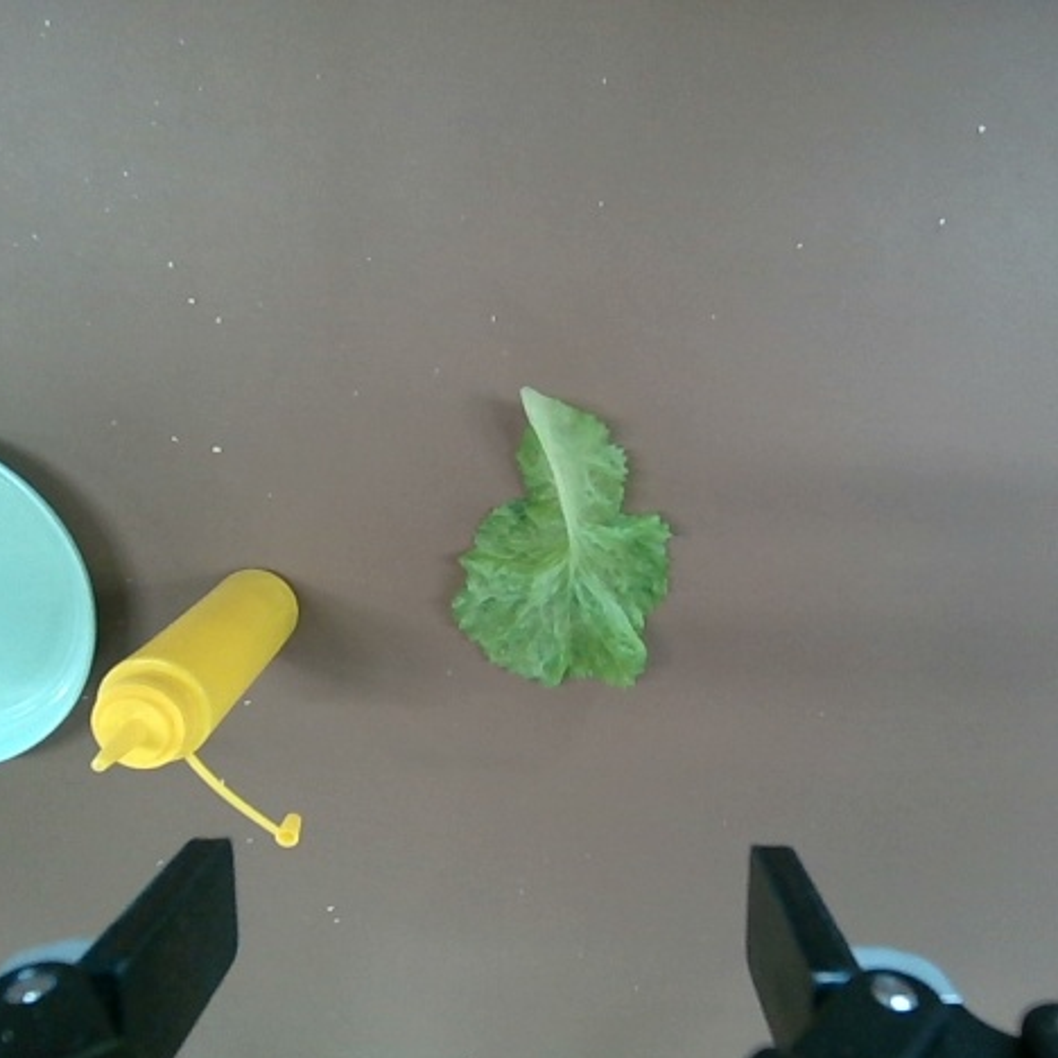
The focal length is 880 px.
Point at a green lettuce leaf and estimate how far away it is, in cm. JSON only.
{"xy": [564, 566], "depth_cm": 46.7}
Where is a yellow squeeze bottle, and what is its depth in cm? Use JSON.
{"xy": [161, 701], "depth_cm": 34.8}
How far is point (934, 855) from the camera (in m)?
0.544
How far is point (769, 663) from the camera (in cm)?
50.6
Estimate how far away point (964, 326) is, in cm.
45.5
